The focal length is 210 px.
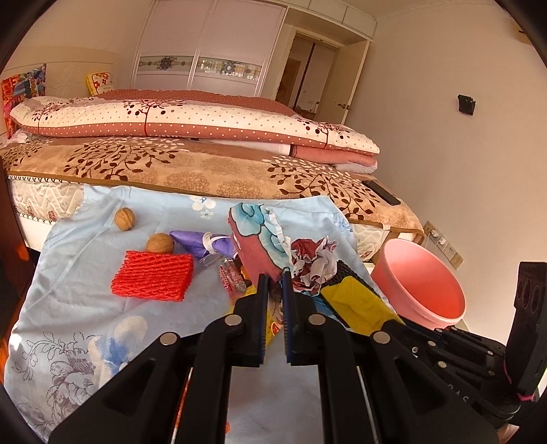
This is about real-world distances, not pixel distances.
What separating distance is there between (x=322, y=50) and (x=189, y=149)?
3.538 m

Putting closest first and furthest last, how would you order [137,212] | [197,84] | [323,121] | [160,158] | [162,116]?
1. [137,212]
2. [160,158]
3. [162,116]
4. [197,84]
5. [323,121]

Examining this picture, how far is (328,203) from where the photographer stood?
43.1 cm

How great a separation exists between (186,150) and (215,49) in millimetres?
2277

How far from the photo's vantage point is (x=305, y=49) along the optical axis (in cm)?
253.2

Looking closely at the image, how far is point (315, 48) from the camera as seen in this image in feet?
8.288

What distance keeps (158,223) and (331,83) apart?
133.59 inches

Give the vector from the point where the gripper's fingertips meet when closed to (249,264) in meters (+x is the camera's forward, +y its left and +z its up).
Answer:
(0.011, 0.017, 0.008)

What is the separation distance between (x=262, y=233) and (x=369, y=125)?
2.353 metres

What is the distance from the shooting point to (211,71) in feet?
6.333

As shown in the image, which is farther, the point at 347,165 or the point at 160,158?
the point at 347,165

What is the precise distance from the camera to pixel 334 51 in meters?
2.553

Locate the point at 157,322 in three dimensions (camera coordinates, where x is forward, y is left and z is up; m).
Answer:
(0.172, 0.118, -0.098)

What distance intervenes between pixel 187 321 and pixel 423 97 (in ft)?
6.720

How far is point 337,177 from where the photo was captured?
66.0 cm

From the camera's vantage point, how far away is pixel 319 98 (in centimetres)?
311.1

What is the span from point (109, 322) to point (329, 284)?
229 mm

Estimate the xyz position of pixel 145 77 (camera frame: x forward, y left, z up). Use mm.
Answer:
(1773, 1606, 1850)

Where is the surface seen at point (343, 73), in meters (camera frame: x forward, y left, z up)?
(2.292, -0.985, 2.151)

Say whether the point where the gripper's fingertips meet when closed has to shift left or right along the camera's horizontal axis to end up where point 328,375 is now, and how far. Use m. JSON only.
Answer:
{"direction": "right", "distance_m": 0.017}

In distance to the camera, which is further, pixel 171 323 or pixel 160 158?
pixel 160 158

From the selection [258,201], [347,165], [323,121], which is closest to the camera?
[258,201]

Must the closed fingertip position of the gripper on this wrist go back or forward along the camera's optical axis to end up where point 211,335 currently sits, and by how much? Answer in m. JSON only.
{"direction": "back", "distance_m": 0.063}

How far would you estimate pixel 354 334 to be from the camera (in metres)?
0.075

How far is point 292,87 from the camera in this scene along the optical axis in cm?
296.7

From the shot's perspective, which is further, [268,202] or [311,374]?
[268,202]

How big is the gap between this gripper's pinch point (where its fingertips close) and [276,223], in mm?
46
